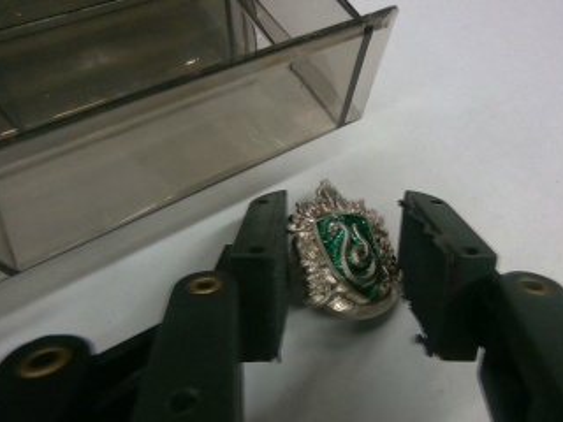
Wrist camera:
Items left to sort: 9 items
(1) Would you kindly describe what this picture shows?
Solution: A dark gripper's two jaws sit on either side of a small silver and green crest on a white surface, with a smoky clear plastic container behind it.
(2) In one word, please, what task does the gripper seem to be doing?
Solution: Grasping
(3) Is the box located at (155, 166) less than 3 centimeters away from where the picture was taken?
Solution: No.
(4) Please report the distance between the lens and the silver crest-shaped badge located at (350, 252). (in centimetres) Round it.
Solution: Around 10 centimeters.
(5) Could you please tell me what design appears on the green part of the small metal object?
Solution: A silver snake
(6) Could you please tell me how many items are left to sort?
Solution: There are 9 items left to sort.
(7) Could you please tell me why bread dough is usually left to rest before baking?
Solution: Resting gives the yeast time to produce gas, which makes the dough rise.
